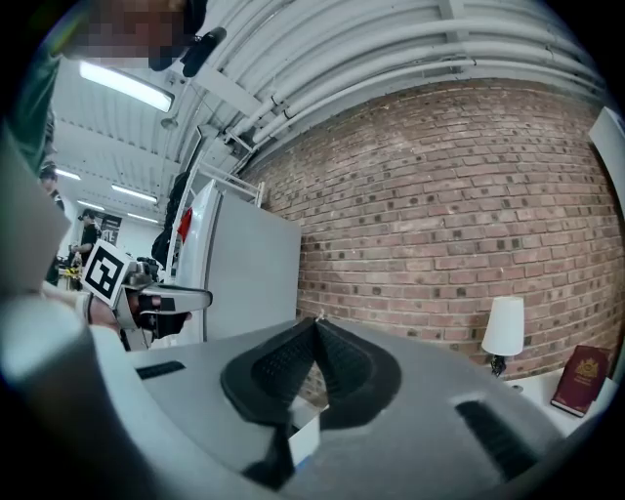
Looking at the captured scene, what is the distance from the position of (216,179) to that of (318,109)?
1.09 meters

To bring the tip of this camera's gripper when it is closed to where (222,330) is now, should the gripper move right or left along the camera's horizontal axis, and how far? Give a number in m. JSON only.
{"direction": "left", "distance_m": 0.332}

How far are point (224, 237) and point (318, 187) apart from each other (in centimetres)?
70.4

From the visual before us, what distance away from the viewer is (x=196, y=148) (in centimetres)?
139.6

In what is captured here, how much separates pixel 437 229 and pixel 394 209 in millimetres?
218

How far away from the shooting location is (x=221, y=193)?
1.634 ft

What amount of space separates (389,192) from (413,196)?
12.3 centimetres

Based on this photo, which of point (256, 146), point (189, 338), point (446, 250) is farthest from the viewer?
point (256, 146)

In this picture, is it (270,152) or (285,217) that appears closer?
(285,217)

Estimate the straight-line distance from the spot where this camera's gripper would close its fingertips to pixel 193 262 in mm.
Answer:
495

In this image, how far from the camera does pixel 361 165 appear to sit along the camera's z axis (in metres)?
0.80

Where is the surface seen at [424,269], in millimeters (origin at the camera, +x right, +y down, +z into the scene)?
(468, 97, 534)

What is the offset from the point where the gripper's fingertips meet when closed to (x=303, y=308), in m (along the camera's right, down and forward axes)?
(-0.053, 0.325, 0.751)

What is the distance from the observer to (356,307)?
675mm

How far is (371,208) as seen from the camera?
724 millimetres

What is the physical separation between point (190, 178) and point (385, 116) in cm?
138.3

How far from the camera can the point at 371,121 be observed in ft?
2.65

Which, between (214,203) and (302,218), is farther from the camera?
(302,218)

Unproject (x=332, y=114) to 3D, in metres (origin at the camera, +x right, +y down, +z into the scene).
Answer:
(0.173, -1.171, 1.055)

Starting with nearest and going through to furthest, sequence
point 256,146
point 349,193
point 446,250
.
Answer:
point 446,250
point 349,193
point 256,146

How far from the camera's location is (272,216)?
0.71m

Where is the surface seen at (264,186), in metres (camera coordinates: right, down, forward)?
(-0.455, -0.558, 1.280)

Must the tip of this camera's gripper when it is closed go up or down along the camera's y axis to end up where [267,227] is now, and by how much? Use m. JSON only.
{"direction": "up", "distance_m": 0.143}

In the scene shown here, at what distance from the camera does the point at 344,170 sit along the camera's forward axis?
87.1 centimetres

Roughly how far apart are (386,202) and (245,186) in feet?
3.69

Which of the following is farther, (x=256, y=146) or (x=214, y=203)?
(x=256, y=146)

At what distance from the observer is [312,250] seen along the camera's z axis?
89.8cm
